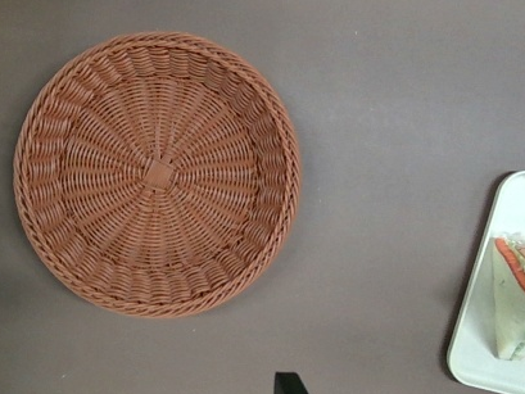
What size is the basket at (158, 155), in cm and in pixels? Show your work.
True size ~ 29.0 cm
Edge pixels: (14, 174), (299, 174)
Size in pixels = 299 - 14 = 285 px
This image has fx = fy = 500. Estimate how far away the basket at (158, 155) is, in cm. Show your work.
Depth = focal length * true size / size in pixels = 500 * 29.0 / 285 = 50.9 cm
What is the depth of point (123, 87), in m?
0.541
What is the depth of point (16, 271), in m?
0.555
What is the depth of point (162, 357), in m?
0.569
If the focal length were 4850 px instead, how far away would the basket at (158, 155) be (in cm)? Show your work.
Depth = focal length * true size / size in pixels = 4850 * 29.0 / 285 = 493.5 cm
